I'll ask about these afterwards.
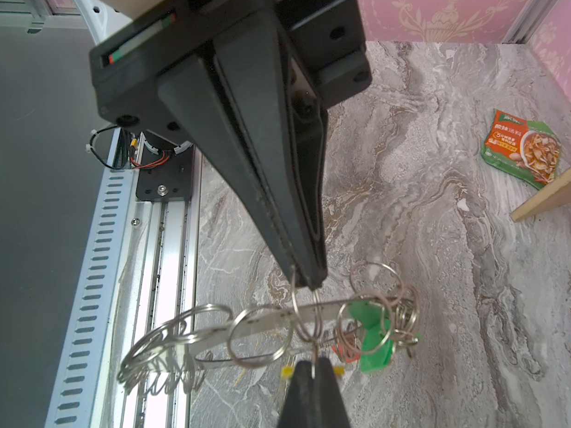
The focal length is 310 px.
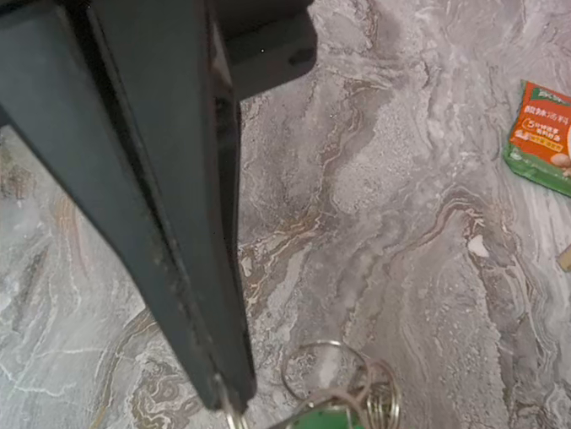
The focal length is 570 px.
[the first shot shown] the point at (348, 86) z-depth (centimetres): 13.9
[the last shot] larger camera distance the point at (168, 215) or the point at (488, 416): point at (488, 416)
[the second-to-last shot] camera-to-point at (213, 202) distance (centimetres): 44.2
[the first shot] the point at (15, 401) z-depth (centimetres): 33.5
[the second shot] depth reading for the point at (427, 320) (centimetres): 44.9
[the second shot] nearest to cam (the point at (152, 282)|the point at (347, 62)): point at (152, 282)
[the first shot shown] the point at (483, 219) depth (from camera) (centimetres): 44.7
